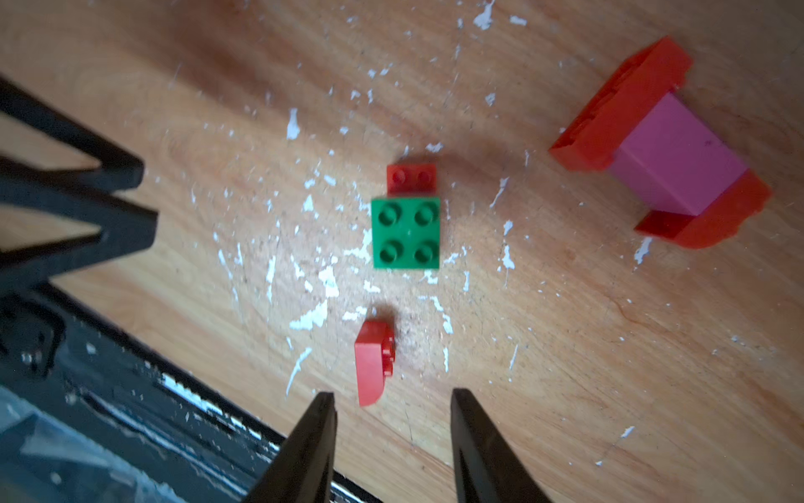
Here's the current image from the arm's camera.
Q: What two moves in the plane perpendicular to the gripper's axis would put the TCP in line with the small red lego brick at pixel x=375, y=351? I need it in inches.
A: The alignment correction needed for the small red lego brick at pixel x=375, y=351 in the gripper's own frame is 0.6in to the left and 2.4in down.
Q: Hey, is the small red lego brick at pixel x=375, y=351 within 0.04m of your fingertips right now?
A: nope
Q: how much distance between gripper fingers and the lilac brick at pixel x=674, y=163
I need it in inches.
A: The fingertips are 7.3in from the lilac brick at pixel x=674, y=163.
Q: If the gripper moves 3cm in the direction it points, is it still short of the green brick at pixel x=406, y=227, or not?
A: yep
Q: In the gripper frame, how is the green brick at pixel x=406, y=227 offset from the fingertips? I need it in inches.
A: The fingertips will meet the green brick at pixel x=406, y=227 after a gripper-frame move of 0.2in to the right, 1.5in up and 2.2in forward.
